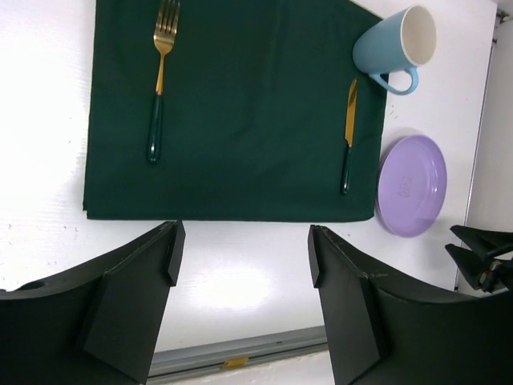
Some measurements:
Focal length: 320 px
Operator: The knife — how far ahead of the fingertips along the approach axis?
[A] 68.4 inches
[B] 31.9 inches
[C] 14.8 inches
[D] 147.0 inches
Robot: C
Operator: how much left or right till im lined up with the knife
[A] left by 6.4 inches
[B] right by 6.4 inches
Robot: B
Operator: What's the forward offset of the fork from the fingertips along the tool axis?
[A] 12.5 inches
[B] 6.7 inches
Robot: A
